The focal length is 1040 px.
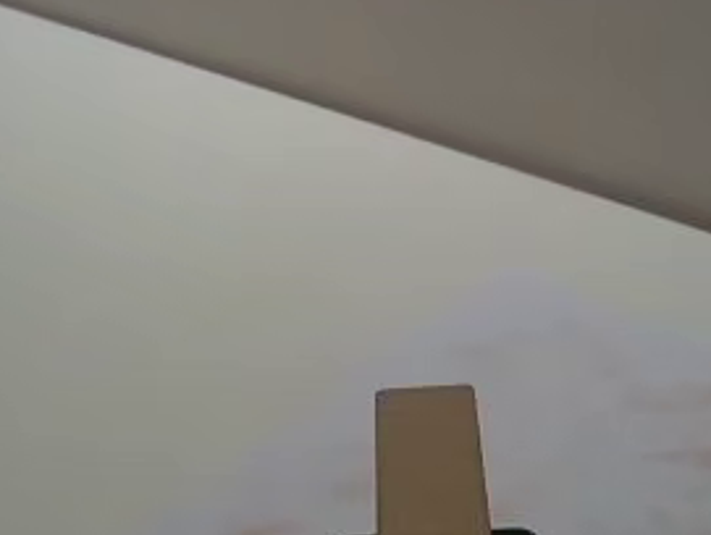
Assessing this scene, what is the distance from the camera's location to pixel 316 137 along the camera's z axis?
0.515m

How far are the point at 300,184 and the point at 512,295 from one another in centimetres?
12.1

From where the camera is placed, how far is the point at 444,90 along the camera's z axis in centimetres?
50.3

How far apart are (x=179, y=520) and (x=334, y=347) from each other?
0.314 feet

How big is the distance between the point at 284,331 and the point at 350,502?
0.089m

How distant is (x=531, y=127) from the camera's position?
485mm

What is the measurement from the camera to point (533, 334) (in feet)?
1.270

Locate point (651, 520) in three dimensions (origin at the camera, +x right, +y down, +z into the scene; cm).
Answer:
(9.1, 7.8, 31.2)

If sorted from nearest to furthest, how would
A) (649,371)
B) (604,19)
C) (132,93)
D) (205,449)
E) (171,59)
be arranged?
(205,449) < (649,371) < (604,19) < (132,93) < (171,59)

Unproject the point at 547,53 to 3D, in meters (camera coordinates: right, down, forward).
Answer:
(0.086, -0.096, 0.464)

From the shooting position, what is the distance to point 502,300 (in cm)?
40.4

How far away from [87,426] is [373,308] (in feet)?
0.384

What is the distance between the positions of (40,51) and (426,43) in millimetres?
234

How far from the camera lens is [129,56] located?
1.938ft

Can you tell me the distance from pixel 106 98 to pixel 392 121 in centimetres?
15.0

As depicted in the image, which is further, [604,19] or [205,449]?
[604,19]

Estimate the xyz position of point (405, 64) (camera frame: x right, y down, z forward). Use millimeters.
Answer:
(25, -99, 508)

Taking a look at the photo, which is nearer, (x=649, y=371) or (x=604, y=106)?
(x=649, y=371)

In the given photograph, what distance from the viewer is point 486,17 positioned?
1.546ft

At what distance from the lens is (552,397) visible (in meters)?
0.357

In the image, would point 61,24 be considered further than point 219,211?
Yes

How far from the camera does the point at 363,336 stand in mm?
384

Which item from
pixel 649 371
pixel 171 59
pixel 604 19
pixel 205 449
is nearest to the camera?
pixel 205 449
